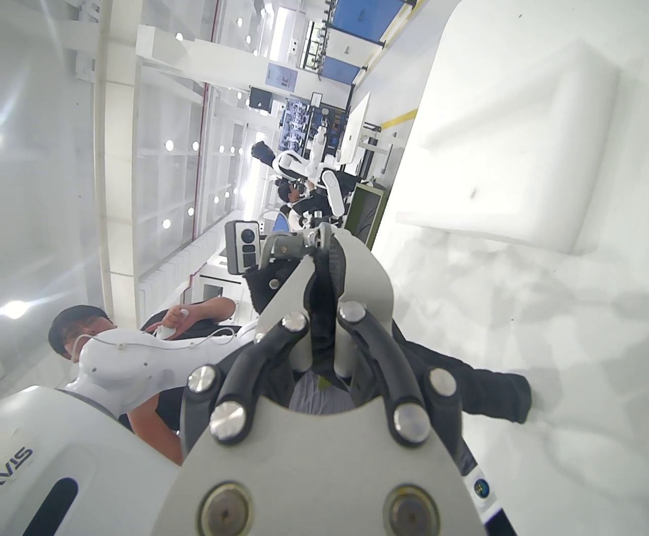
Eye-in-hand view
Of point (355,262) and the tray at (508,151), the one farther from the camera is the tray at (508,151).
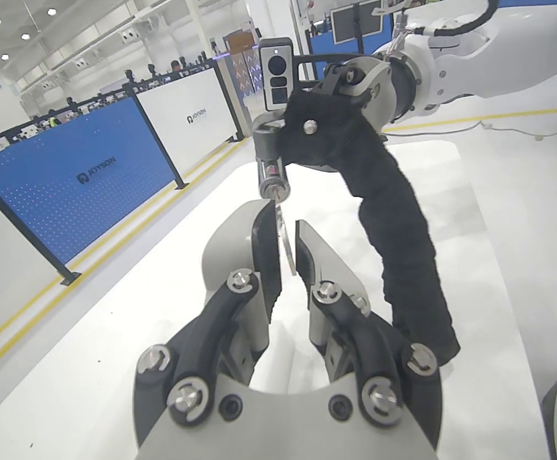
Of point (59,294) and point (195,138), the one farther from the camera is point (195,138).
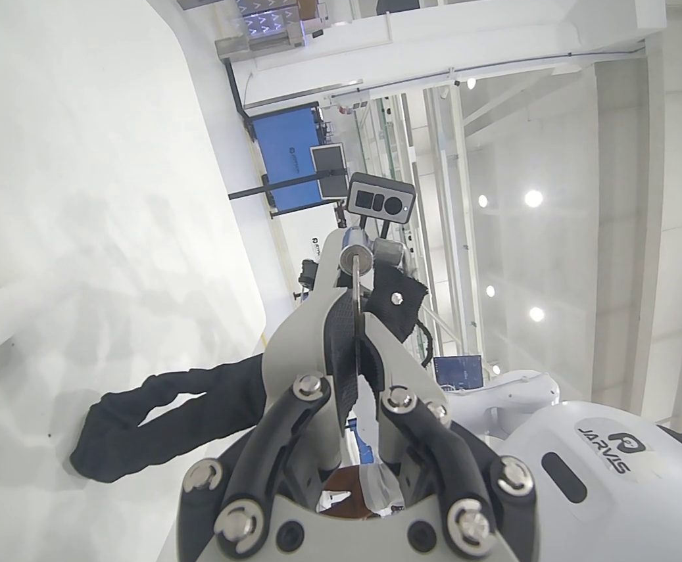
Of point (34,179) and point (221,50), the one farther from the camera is point (221,50).
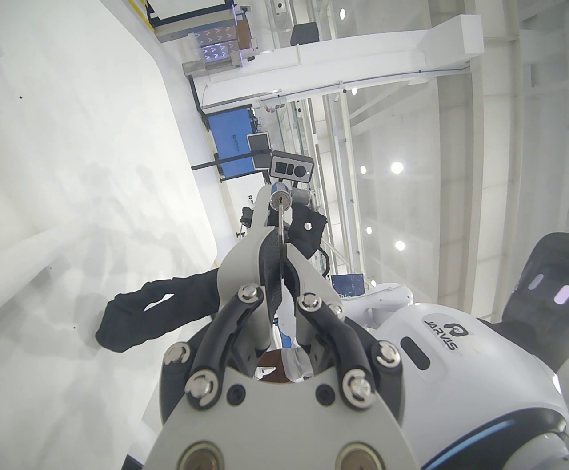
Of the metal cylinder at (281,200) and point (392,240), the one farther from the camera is point (392,240).
